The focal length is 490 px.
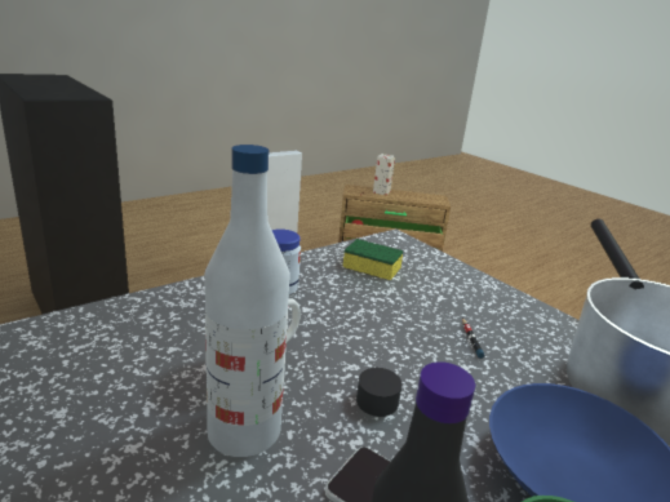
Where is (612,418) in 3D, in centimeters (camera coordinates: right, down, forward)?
(30.9, 18.6, 54.5)

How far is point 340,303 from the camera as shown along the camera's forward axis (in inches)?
30.75

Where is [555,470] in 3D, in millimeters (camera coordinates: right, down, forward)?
(228, 226, 509)

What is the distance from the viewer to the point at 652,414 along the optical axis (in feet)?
1.81

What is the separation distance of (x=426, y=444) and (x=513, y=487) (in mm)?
283

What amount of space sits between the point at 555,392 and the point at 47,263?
1736mm

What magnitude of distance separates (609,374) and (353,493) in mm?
337

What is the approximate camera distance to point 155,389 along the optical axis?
577 millimetres

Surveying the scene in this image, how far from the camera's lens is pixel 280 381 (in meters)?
0.49

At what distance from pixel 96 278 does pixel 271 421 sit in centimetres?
158.8

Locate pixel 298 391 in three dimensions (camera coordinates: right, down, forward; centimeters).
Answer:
(-4.2, 16.6, 59.2)

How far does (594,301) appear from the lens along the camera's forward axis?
2.228ft

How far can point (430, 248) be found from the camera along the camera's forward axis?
1011 millimetres

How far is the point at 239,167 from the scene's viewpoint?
401 millimetres

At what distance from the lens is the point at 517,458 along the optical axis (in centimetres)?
51.3

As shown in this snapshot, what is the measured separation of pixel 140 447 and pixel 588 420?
48.1 centimetres

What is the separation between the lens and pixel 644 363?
1.771ft
